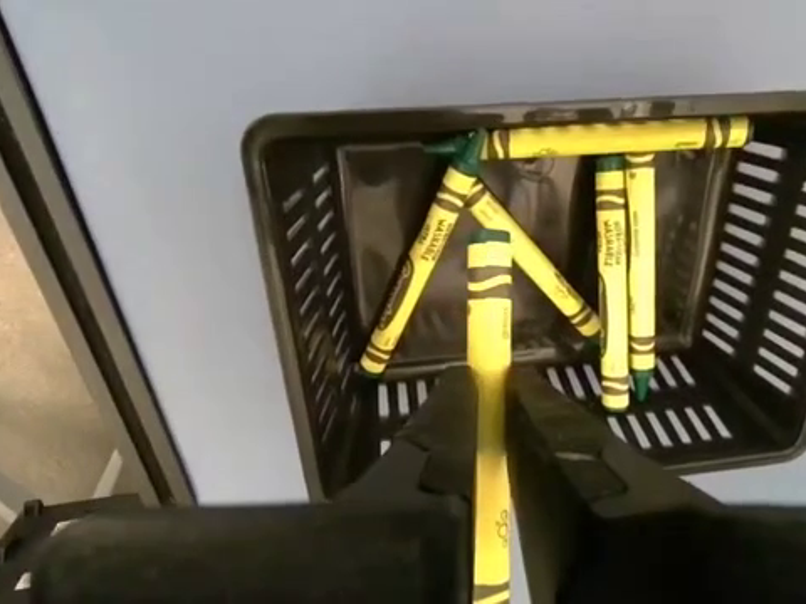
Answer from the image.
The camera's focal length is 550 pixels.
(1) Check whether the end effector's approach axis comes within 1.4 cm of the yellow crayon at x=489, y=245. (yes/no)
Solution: No
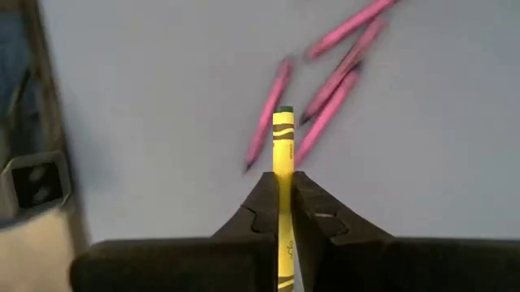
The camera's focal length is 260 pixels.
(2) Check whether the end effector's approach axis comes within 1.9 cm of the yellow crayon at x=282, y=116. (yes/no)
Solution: No
